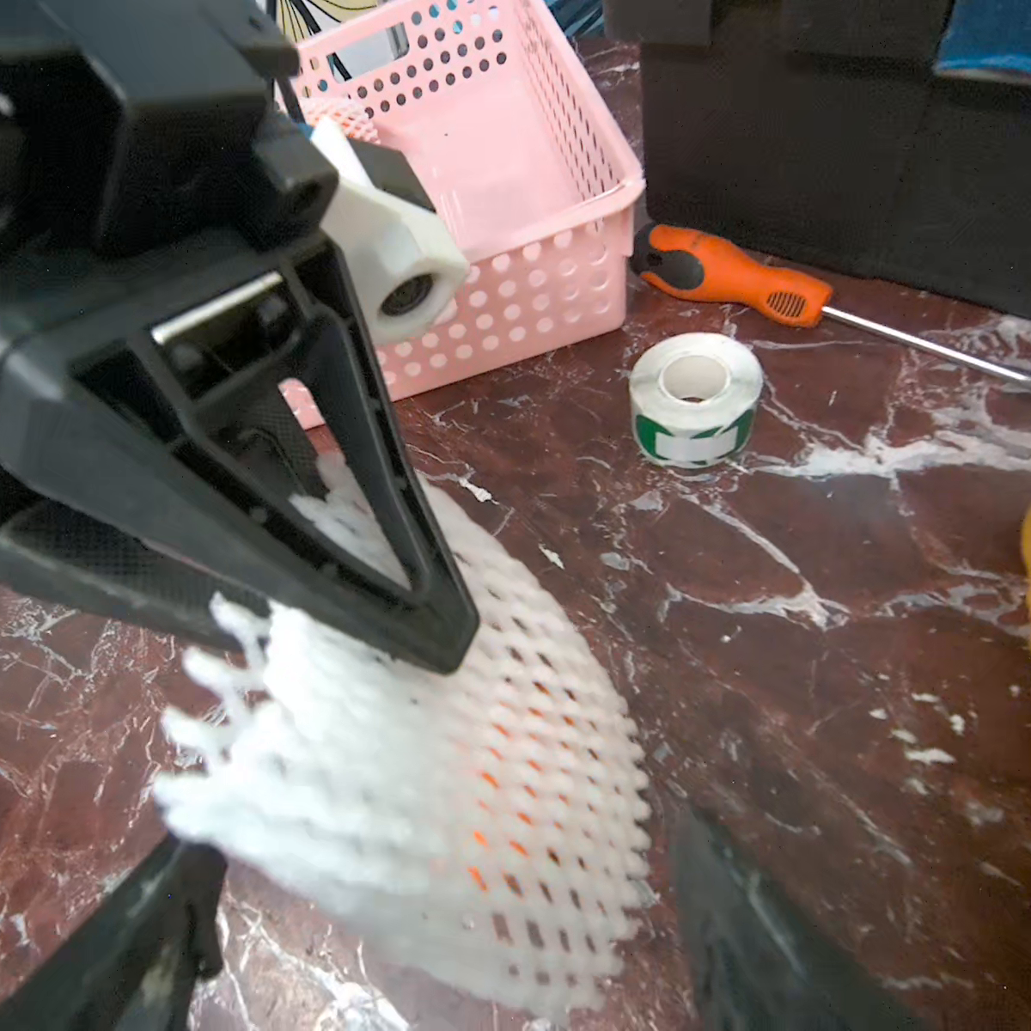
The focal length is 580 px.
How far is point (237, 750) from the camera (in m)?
0.089
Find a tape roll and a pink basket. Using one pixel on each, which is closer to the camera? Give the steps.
Tape roll: pixel (693, 381), depth ≈ 26.3 cm
Pink basket: pixel (487, 105), depth ≈ 48.6 cm
Depths: 26.3 < 48.6
Closer to the camera: tape roll
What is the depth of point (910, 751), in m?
0.190
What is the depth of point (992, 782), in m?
0.181
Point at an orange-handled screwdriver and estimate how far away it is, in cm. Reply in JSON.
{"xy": [688, 263], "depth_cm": 29.7}
